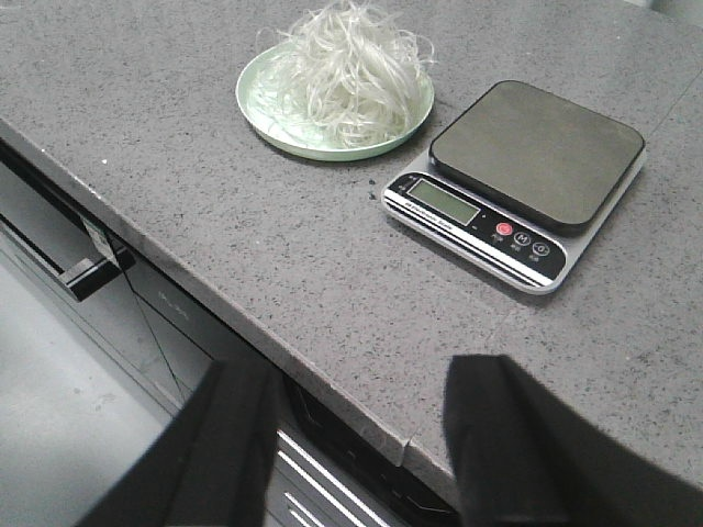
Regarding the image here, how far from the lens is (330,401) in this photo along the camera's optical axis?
0.35 meters

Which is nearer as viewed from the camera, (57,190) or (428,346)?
(428,346)

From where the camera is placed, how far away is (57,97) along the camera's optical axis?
1.701 ft

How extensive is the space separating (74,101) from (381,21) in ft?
0.97

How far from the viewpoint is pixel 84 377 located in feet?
4.19

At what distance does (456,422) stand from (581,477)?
0.03 meters

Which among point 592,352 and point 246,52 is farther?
point 246,52

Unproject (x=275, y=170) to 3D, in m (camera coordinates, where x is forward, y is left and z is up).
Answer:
(0.462, 0.062, 0.068)

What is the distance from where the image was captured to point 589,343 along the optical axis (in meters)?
0.36

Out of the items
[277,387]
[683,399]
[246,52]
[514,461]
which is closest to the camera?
[514,461]

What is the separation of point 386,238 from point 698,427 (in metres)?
0.23

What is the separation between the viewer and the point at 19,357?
1.30 m

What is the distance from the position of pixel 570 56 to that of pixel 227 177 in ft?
1.31

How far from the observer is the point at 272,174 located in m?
0.46

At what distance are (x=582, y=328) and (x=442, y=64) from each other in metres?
0.33

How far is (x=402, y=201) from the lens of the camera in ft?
1.35

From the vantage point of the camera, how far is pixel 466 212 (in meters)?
0.41

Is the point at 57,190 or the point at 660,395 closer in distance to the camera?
the point at 660,395

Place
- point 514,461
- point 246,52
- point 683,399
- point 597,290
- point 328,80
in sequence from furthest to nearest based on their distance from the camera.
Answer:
point 246,52, point 328,80, point 597,290, point 683,399, point 514,461

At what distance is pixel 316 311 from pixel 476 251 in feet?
0.40

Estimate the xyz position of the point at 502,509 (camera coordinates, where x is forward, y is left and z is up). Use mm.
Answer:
(75, -21, -36)

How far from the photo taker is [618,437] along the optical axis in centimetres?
32.4

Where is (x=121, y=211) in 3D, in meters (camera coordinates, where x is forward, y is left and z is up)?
(0.427, 0.178, 0.031)
